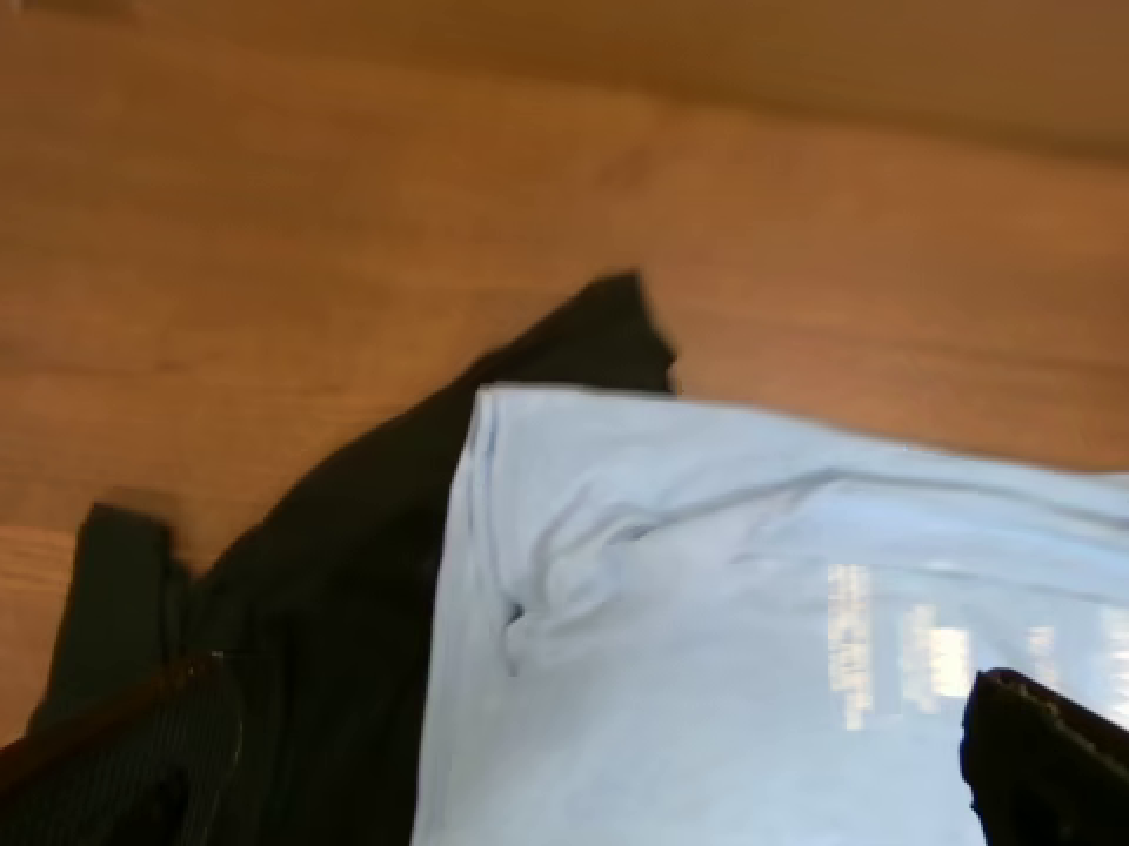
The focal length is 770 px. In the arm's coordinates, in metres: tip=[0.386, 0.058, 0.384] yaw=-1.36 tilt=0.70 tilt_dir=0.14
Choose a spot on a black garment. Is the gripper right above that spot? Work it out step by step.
Black garment: at (311, 600)
Spot straight below the gripper: (564, 627)
Gap right in the picture ≈ -0.152 m
Gap up in the picture ≈ 0.014 m
Picture right, in the arm's axes = (cos(yaw), sin(yaw)) = (cos(-1.36), sin(-1.36)) = (0.209, -0.978)
Picture up, in the arm's axes = (-sin(yaw), cos(yaw)) = (0.978, 0.209)
Move = gap right × picture right + gap up × picture up = -0.152 × (0.209, -0.978) + 0.014 × (0.978, 0.209) = (-0.018, 0.152) m
Target = tip + move = (0.386, 0.058) + (-0.018, 0.152) = (0.368, 0.210) m
Length of the move = √((-0.018)² + 0.152²) = 0.153 m
Lined up (within 0.02 m)? 0.153 ≥ 0.02, so no
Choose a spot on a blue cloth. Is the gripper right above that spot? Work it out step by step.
Blue cloth: at (739, 579)
Spot straight below the gripper: (564, 627)
Gap right in the picture ≈ 0.112 m
Gap up in the picture ≈ 0.030 m
Picture right, in the arm's axes = (cos(yaw), sin(yaw)) = (cos(-1.36), sin(-1.36)) = (0.209, -0.978)
Picture up, in the arm's axes = (-sin(yaw), cos(yaw)) = (0.978, 0.209)
Move = gap right × picture right + gap up × picture up = 0.112 × (0.209, -0.978) + 0.030 × (0.978, 0.209) = (0.053, -0.103) m
Target = tip + move = (0.386, 0.058) + (0.053, -0.103) = (0.439, -0.045) m
Length of the move = √(0.053² + (-0.103)²) = 0.116 m
Lined up (within 0.02 m)? 0.116 ≥ 0.02, so no
